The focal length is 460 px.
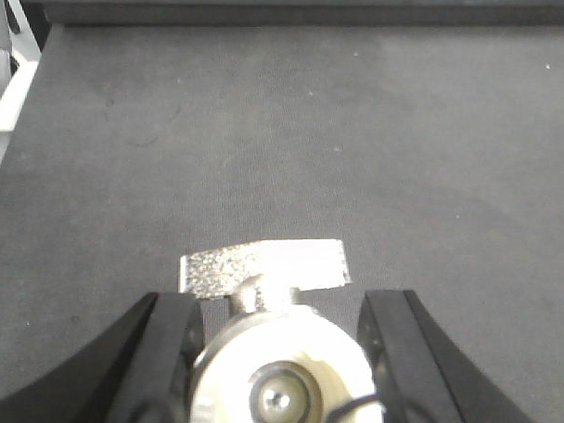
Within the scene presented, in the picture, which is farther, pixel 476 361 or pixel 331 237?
pixel 331 237

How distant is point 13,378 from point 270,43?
1.974ft

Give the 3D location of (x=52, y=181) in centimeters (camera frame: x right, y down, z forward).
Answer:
(-28.9, -3.8, 57.1)

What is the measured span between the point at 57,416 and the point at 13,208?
54.9cm

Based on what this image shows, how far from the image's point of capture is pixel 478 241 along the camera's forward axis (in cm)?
54.7

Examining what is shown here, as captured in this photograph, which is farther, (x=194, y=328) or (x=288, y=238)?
(x=288, y=238)

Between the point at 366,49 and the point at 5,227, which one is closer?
the point at 5,227

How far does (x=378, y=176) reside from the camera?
59.9cm

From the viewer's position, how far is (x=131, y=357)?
0.096 m

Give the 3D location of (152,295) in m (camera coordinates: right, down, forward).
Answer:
(-0.034, 0.022, 0.119)

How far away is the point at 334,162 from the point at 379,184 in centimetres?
6.6

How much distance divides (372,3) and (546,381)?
0.622 meters

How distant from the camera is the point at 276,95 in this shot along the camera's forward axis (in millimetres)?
688

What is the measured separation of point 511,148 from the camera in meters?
0.646

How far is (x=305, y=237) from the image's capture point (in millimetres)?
536

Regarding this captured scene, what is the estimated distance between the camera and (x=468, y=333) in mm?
477

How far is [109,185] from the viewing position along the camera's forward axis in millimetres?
572
